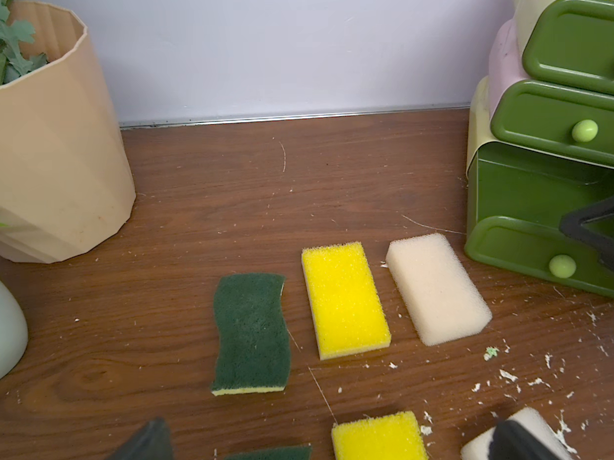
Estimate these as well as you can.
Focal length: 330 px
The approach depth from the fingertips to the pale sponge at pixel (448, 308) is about 20.7 centimetres.
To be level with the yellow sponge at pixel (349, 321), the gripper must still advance 19.3 centimetres.
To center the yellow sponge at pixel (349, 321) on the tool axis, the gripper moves 2.2 centimetres right and 13.0 centimetres down.
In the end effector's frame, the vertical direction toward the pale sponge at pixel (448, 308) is down.
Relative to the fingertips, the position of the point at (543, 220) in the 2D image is higher.
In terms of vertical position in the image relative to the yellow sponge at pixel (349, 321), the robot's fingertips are further down.
